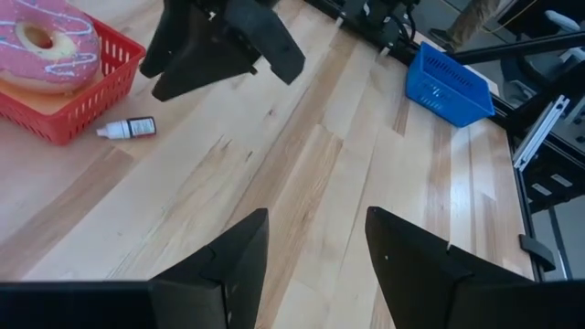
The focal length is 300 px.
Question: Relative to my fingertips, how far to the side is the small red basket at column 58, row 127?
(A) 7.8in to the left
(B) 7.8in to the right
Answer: A

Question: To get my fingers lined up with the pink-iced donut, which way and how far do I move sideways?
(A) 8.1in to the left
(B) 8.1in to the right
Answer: A

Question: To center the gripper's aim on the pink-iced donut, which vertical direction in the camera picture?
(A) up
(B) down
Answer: A

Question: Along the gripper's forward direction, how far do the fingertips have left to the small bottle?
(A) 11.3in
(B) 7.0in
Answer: B

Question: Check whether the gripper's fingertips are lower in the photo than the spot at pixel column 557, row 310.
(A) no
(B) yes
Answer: A

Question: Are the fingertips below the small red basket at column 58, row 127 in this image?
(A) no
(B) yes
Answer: B

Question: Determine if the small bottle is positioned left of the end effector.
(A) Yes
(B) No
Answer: A

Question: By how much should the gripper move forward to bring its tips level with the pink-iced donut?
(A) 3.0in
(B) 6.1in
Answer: B

